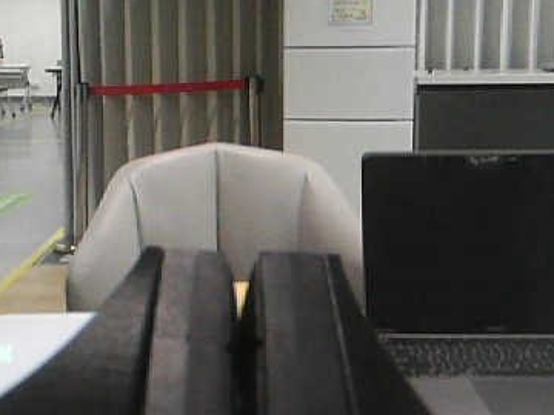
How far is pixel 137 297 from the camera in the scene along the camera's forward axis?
100mm

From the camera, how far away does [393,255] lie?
34.81 inches

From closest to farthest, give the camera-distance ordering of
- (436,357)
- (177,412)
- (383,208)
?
(177,412) → (436,357) → (383,208)

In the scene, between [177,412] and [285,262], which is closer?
[177,412]

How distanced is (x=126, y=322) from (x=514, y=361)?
77.8 cm

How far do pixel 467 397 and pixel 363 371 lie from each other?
0.685 meters

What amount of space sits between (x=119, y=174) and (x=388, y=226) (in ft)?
1.734

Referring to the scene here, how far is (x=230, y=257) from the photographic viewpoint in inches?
49.60

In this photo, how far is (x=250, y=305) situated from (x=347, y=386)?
23 mm

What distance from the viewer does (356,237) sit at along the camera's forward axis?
1.174 metres

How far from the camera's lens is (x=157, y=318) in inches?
3.79

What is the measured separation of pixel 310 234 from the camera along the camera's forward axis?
1.216 metres

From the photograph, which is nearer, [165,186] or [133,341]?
[133,341]

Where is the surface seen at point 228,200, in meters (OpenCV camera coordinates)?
(-0.081, -0.012, 1.268)

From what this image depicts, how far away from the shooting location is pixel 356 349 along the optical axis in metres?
0.093

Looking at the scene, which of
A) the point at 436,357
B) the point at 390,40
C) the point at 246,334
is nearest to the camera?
the point at 246,334

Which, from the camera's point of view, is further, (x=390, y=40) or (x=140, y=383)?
(x=390, y=40)

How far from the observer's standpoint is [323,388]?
86mm

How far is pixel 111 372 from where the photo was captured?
0.083 m

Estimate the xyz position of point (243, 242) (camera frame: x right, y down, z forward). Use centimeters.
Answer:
(-5.5, 5.7, 125.2)

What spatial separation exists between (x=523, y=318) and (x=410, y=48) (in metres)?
2.615

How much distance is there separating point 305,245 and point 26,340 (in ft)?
1.594

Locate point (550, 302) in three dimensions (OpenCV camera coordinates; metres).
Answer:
(0.309, 0.105, 0.892)
